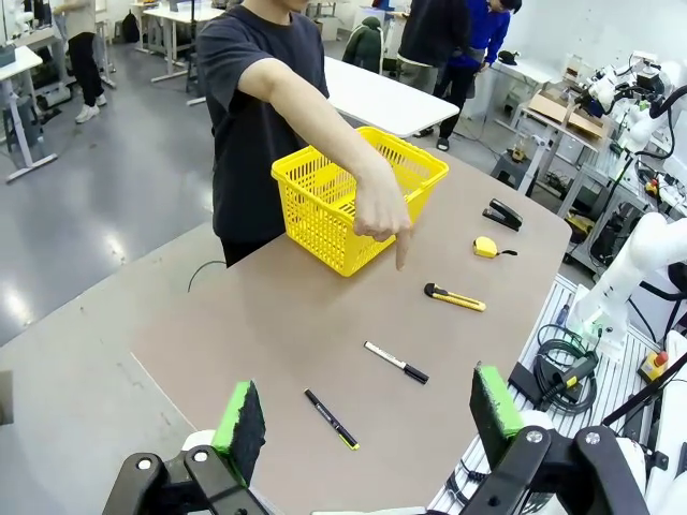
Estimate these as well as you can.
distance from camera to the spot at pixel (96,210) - 2.188 meters
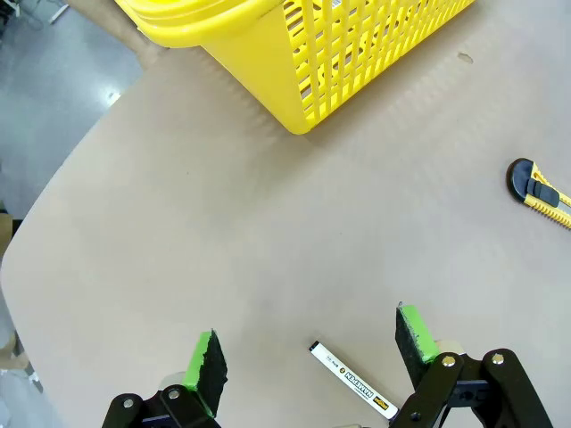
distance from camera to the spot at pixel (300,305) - 0.244 meters
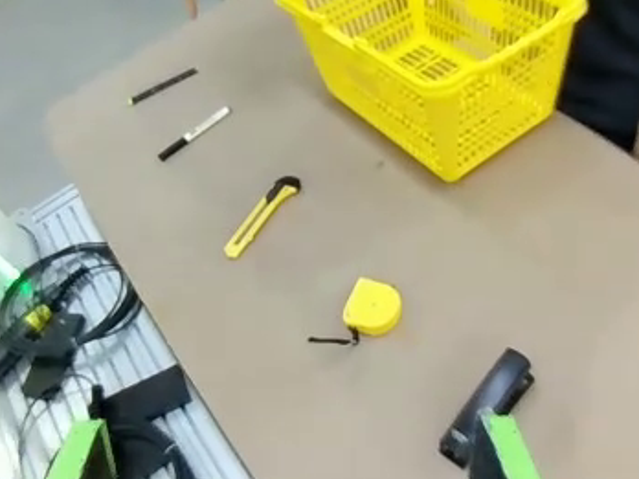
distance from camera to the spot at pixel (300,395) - 0.693 meters
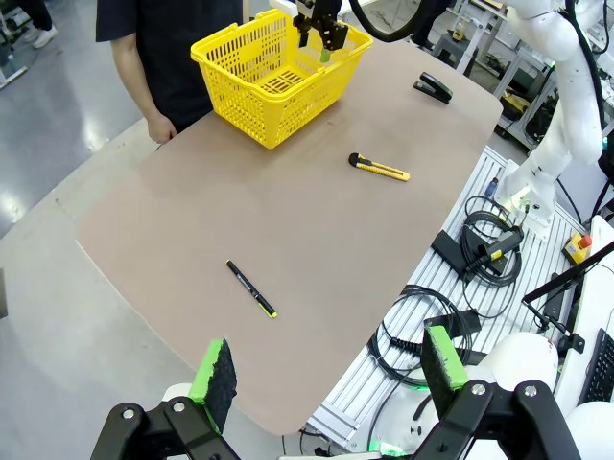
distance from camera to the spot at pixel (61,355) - 1.250 meters
